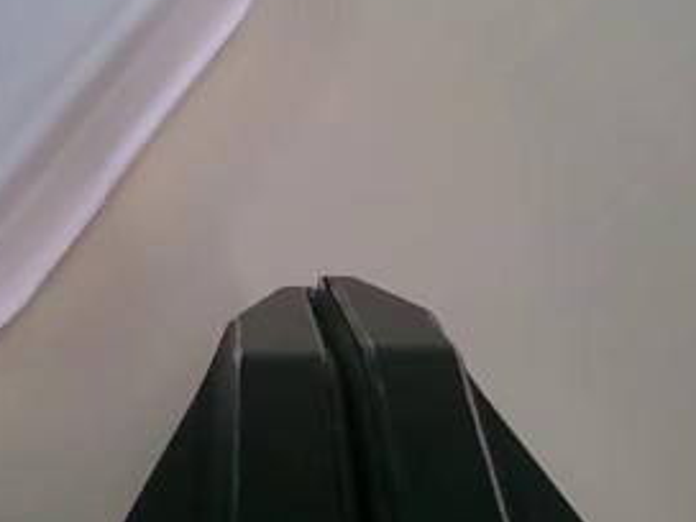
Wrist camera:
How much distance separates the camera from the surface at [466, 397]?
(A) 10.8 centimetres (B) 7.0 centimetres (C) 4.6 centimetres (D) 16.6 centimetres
(B)
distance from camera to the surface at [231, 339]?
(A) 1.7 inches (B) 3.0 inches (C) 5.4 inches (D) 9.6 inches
(B)
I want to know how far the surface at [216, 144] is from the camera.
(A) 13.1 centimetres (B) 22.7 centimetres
(A)
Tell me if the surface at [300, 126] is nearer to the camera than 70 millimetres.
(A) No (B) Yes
(A)
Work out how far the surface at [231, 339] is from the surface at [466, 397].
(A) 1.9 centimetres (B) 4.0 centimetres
(A)
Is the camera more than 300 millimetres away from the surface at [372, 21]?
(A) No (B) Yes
(A)
